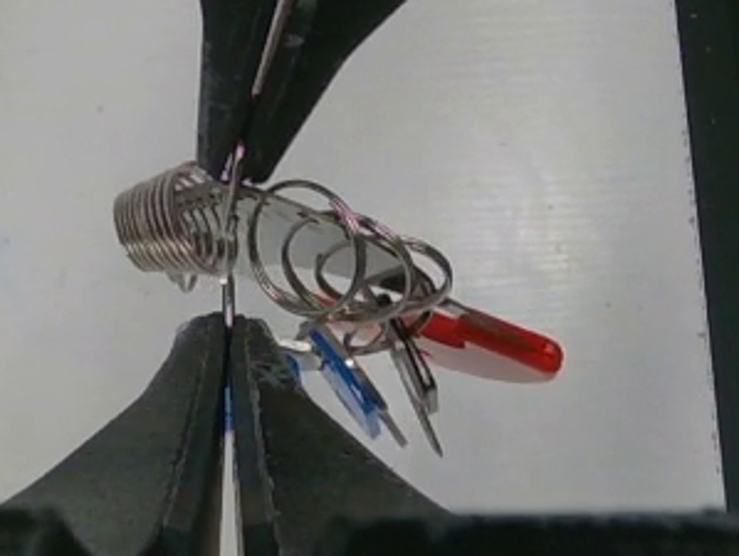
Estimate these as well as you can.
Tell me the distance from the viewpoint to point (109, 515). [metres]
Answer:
0.08 m
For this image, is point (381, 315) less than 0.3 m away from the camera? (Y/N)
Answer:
Y
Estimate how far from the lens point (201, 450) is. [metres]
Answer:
0.09 m
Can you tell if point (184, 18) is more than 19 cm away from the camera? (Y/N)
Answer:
Y
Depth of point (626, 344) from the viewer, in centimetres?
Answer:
38 cm
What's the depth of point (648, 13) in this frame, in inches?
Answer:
16 in
